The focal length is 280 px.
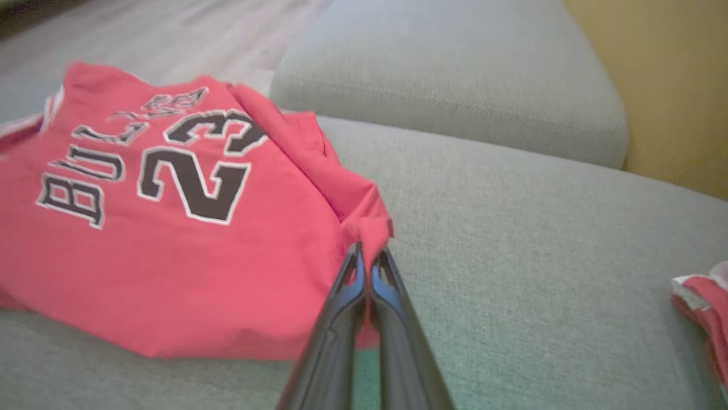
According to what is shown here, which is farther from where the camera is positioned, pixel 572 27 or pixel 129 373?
pixel 572 27

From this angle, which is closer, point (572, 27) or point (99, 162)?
point (99, 162)

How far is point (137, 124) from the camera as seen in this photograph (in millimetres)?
216

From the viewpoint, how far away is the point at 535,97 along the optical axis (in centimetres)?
38.8

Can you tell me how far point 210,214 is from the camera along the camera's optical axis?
0.179 meters

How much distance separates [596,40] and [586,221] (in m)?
0.603

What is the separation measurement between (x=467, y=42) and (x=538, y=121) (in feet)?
0.551

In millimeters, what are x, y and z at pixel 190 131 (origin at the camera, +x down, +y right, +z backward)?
(-73, -131, -209)

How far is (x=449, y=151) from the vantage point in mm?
259

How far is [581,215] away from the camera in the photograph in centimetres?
21.9

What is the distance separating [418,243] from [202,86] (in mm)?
238

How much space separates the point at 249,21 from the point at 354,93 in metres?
1.363

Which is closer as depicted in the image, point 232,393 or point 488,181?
point 232,393

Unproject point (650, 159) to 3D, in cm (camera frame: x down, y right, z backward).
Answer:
(-9.8, 41.0, -38.5)

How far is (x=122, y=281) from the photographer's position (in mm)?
153

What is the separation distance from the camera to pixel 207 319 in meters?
0.138

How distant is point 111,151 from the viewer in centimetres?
20.3
